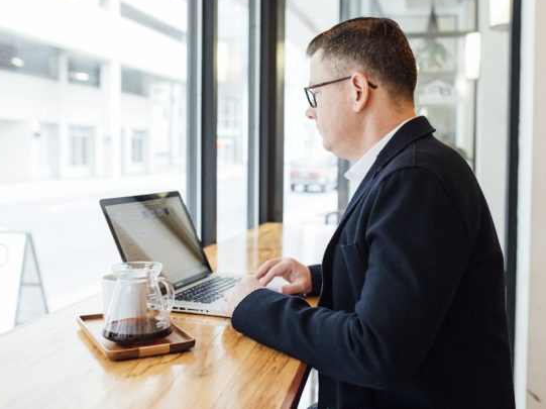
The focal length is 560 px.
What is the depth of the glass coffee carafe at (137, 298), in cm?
107.1
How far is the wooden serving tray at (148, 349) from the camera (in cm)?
105.7
